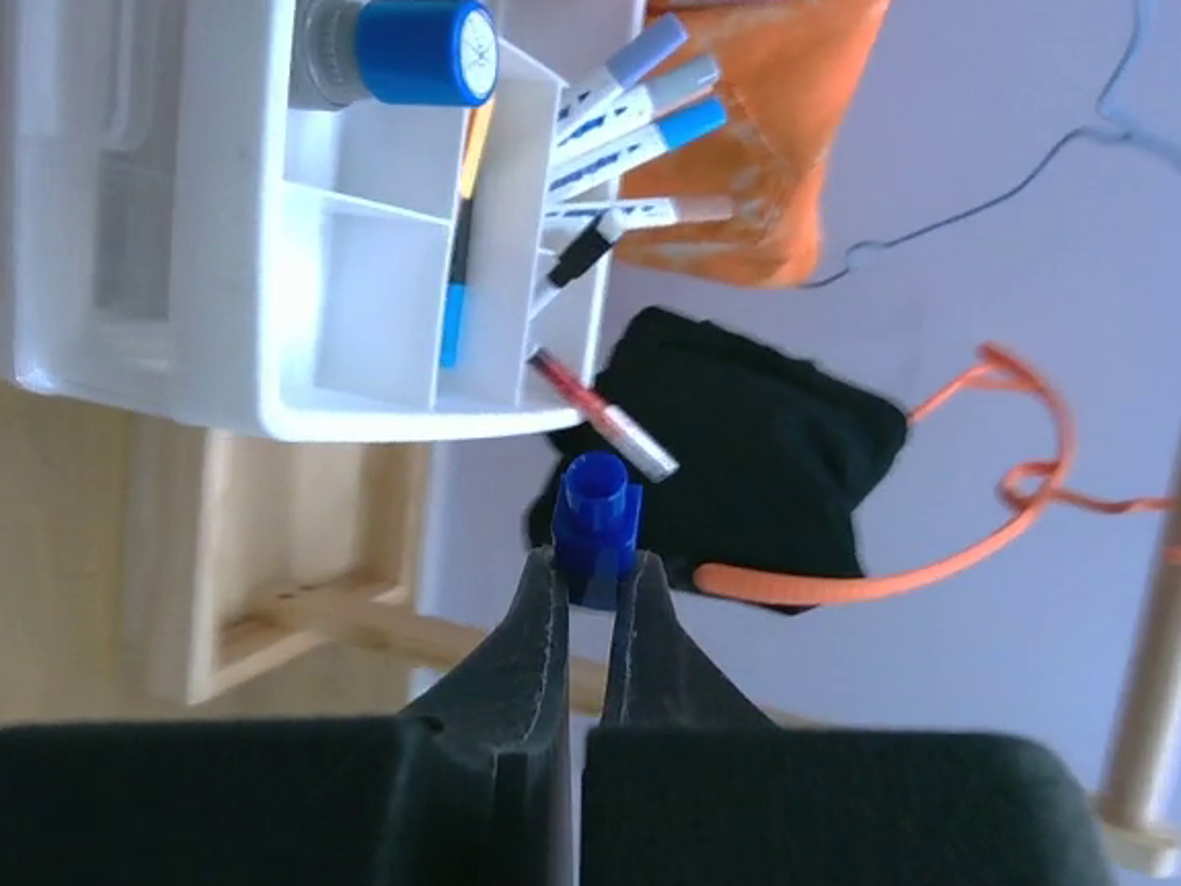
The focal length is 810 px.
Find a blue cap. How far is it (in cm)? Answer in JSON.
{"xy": [697, 120], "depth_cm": 34.2}
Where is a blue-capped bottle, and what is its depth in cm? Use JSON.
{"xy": [401, 52], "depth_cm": 21.1}
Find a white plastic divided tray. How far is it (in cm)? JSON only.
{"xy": [222, 257], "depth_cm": 21.6}
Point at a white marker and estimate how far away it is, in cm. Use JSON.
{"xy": [664, 93], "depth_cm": 32.6}
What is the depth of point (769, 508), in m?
0.374
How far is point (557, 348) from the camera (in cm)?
35.9
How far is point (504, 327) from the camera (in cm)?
31.2
